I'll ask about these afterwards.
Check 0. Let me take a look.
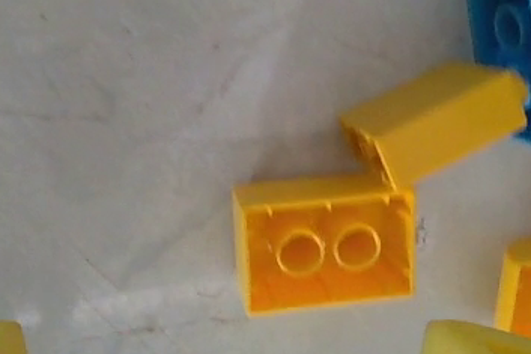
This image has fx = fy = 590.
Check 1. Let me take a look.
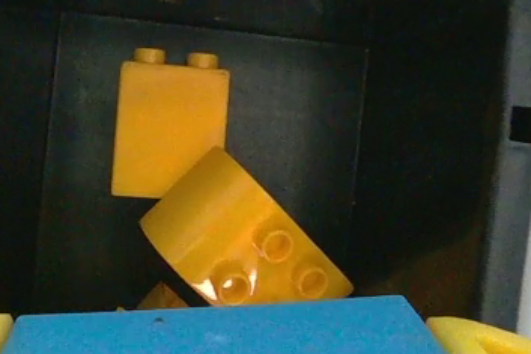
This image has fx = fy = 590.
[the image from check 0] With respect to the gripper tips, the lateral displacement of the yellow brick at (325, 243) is 2.9 centimetres to the right.
